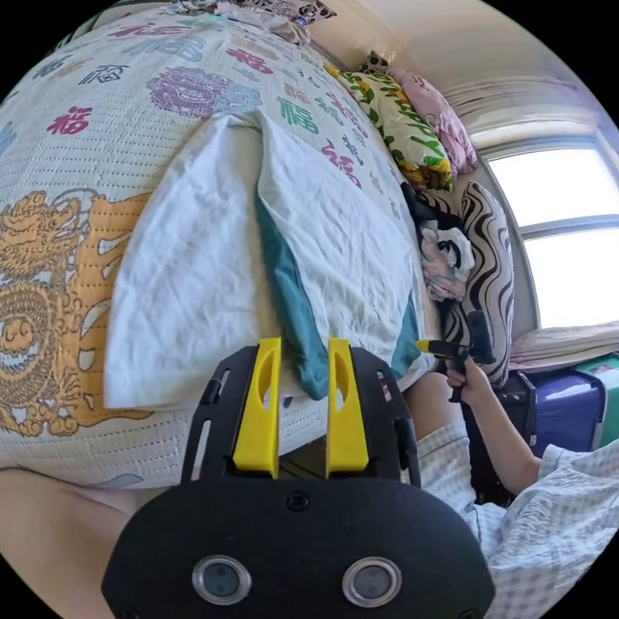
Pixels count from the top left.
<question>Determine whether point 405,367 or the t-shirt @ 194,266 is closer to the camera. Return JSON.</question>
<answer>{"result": "t-shirt @ 194,266"}</answer>
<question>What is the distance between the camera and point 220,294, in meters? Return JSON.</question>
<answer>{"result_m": 0.151}</answer>
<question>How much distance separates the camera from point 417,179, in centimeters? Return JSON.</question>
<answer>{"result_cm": 93.1}</answer>
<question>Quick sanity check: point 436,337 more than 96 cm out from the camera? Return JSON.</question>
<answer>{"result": false}</answer>
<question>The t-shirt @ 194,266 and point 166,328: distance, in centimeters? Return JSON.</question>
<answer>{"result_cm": 4.9}</answer>
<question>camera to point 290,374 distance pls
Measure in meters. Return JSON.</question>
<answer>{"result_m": 0.181}</answer>
